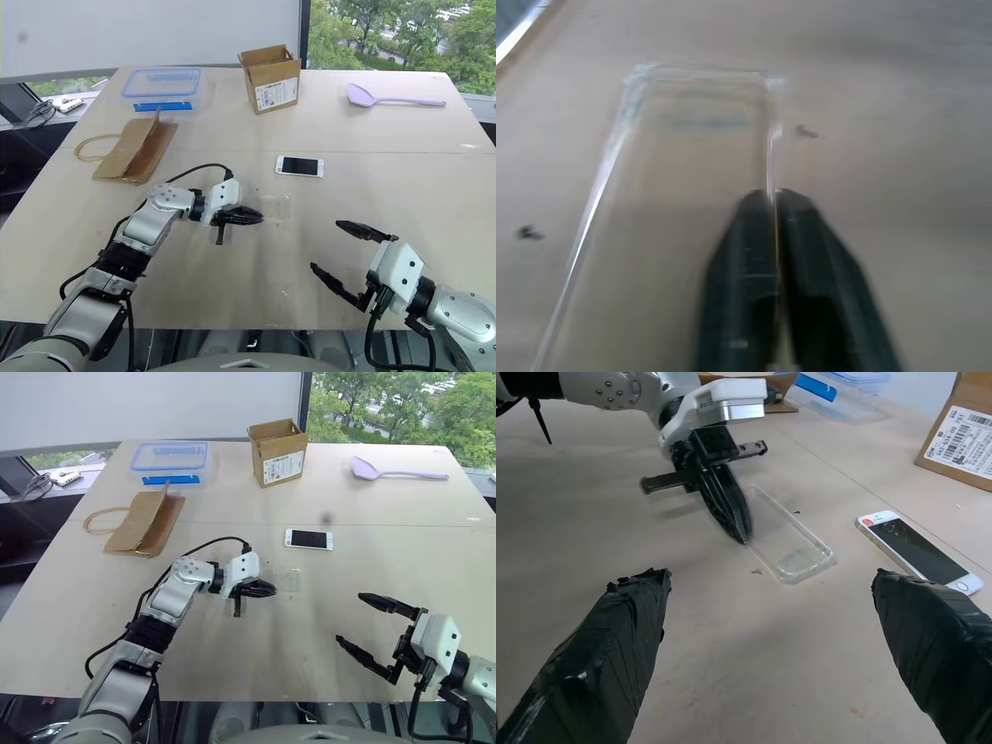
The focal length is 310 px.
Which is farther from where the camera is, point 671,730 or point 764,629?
point 764,629

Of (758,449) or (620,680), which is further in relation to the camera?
(758,449)

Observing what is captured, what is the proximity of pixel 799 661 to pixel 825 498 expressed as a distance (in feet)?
0.68

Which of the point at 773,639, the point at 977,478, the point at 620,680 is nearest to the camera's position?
the point at 620,680

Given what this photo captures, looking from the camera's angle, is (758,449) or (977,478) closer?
(758,449)

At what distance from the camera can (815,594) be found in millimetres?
234

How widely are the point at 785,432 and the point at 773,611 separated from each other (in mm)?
333

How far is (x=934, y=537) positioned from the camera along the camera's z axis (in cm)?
32.1

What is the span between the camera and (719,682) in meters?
0.17

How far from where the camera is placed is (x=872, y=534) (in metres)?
0.30

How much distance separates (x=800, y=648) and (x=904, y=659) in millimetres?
121

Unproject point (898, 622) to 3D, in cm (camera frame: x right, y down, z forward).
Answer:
(4.4, 1.8, 8.4)

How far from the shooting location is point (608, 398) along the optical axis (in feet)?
0.87

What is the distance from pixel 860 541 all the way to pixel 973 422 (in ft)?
0.86

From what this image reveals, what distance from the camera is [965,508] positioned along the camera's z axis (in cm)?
38.2

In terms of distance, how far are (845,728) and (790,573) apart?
0.12 m

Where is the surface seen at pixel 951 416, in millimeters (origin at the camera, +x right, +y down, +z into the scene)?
(279, -186, 398)

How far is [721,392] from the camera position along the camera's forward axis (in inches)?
8.09

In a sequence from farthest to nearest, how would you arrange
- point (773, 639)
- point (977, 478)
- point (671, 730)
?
1. point (977, 478)
2. point (773, 639)
3. point (671, 730)

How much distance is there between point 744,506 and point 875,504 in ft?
0.57

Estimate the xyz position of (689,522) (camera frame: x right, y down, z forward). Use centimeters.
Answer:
(-4.4, -3.1, 27.2)

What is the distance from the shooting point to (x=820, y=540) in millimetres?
284

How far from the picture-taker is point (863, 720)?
17.1 centimetres
